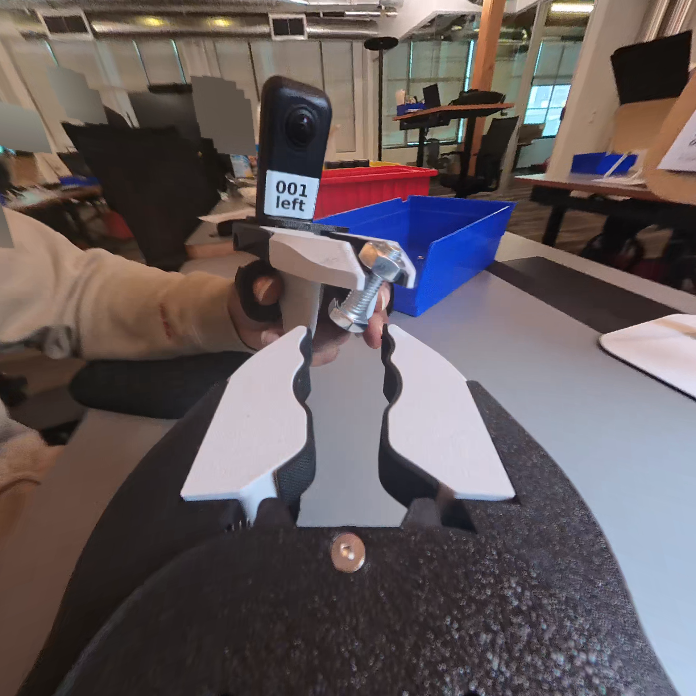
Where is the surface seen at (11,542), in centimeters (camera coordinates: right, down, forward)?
(-21.6, 12.5, 18.8)

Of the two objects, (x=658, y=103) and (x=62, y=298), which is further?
(x=658, y=103)

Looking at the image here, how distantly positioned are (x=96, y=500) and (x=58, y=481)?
0.044 m

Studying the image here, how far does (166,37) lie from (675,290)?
7313 millimetres

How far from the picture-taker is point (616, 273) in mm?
479

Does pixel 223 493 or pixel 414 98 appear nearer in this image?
pixel 223 493

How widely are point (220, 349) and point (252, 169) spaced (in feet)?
4.815

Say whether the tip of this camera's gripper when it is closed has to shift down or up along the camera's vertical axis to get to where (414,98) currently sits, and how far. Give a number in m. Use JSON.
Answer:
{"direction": "up", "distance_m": 2.780}

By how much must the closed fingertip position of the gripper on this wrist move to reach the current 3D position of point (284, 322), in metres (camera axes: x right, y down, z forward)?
(-0.036, -0.006, 0.021)

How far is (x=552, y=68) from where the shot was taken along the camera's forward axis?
177.05 inches

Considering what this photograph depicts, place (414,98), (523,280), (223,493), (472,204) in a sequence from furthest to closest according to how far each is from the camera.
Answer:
(414,98) → (472,204) → (523,280) → (223,493)

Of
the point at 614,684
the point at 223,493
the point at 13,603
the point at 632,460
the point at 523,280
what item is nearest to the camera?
the point at 614,684

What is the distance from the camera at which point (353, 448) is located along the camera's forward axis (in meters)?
0.232

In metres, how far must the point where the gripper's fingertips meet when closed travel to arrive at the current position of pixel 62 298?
0.307

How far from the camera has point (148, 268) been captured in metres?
0.308

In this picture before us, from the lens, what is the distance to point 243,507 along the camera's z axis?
6.3 centimetres

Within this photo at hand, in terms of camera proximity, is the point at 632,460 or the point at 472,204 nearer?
the point at 632,460

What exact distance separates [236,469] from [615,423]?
0.300 m

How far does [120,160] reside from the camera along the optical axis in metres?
0.941

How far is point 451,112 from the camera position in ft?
8.716

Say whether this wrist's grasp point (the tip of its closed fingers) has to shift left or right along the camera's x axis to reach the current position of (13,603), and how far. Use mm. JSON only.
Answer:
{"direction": "left", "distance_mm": 185}

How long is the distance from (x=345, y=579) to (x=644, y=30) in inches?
235.70

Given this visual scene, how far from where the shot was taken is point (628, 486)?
196mm

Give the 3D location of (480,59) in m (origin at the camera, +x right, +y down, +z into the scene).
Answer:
(1.565, -3.411, 3.458)

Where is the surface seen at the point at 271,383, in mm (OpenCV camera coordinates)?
(-24, 11, 93)

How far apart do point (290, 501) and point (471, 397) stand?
0.193ft

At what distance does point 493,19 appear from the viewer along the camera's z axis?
3.233 metres
